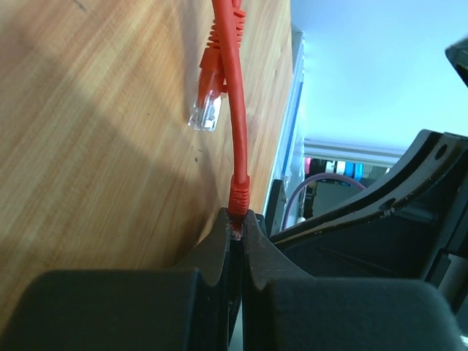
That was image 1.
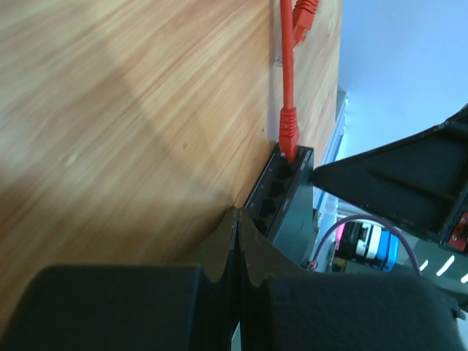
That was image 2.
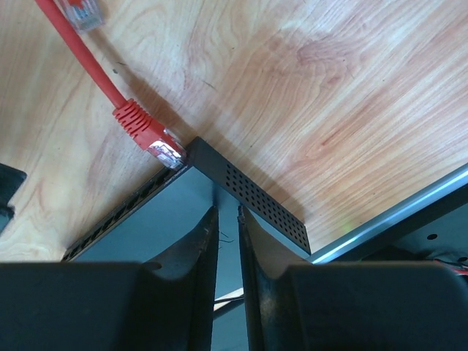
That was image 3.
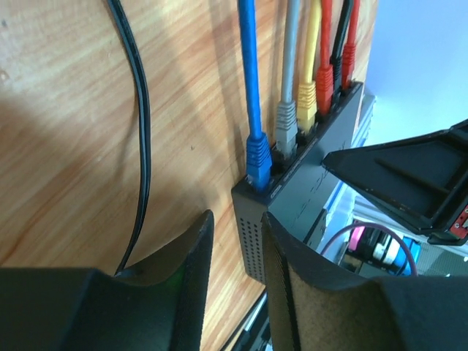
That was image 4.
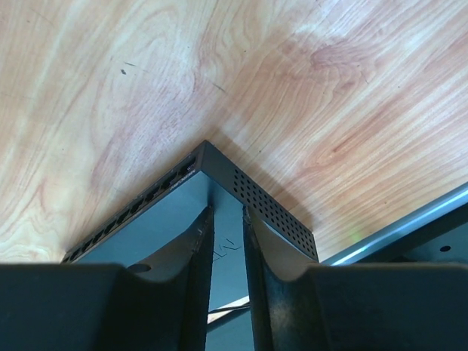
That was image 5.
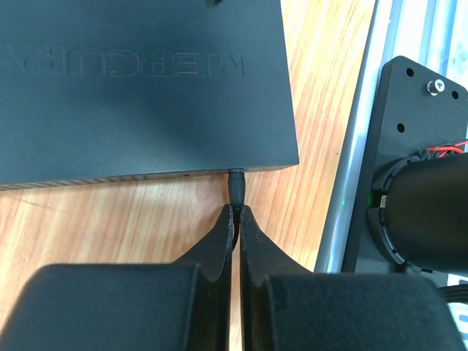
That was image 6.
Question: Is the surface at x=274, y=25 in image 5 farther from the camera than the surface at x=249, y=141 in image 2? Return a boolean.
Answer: False

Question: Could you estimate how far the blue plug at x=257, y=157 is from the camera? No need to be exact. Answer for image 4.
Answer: 6 inches.

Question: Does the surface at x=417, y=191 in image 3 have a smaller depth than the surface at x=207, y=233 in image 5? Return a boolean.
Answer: False

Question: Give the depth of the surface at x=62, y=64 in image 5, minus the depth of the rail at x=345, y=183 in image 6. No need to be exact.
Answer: -2 inches.

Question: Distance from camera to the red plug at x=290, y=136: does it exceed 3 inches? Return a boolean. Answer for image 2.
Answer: True

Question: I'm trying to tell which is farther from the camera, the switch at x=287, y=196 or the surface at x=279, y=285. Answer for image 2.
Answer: The switch at x=287, y=196.

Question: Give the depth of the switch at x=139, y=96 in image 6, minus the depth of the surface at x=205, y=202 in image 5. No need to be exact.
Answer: -1 inch.

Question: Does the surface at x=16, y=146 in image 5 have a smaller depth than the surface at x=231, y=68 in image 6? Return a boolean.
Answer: False

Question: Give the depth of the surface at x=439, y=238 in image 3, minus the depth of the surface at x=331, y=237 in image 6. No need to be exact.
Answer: 1 inch.

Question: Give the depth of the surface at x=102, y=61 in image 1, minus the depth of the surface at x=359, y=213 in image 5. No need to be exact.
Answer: -5 inches.

